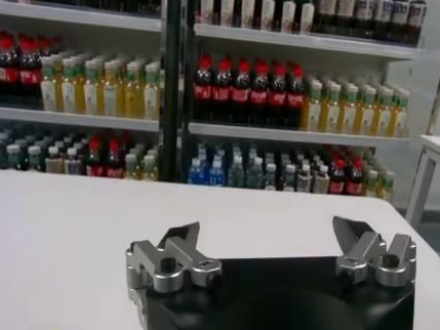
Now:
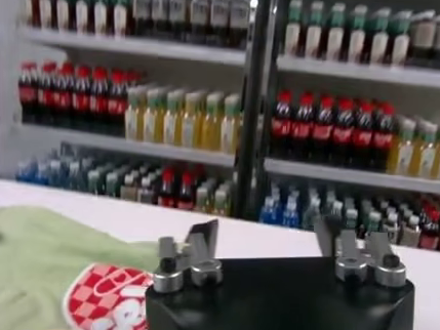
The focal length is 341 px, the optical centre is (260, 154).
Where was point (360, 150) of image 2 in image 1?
[275, 110]
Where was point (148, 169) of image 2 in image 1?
[73, 139]
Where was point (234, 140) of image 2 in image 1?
[157, 106]
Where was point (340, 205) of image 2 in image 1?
[260, 160]
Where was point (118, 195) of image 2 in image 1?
[43, 167]
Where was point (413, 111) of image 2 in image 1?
[320, 73]
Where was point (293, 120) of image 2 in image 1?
[213, 84]
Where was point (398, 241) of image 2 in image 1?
[311, 188]
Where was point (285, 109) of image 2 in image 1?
[205, 74]
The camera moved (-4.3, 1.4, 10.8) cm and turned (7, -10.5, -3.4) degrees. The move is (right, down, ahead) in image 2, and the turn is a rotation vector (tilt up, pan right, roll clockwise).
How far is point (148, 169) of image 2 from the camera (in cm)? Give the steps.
Match in image 1: (73, 139)
Lens distortion: small
With the camera's turn undone = (73, 139) rotated by (-7, 10.5, 3.4) degrees = (148, 172)
Parallax in y = 172 - 169 = 3 px, too small to triangulate
Depth ≈ 143.4 cm
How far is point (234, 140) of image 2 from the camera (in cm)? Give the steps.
Match in image 1: (157, 106)
Lens distortion: small
With the camera's turn undone = (157, 106) rotated by (-7, 10.5, 3.4) degrees = (225, 145)
Parallax in x = 225 - 234 = -9 px, too small to triangulate
Depth ≈ 122.2 cm
